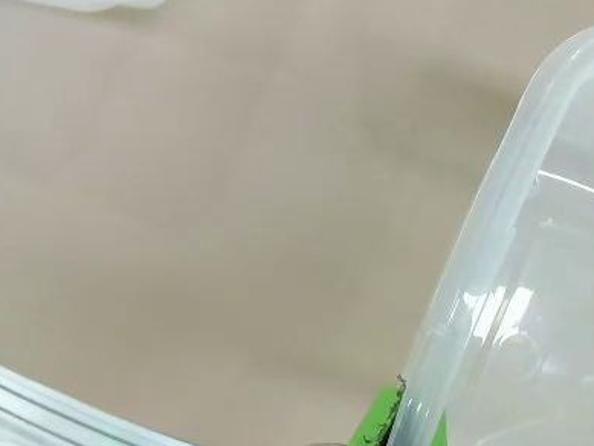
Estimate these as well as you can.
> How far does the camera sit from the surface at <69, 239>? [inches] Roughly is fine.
15
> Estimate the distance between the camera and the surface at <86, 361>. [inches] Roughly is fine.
16
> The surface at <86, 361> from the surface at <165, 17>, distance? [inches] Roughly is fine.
10
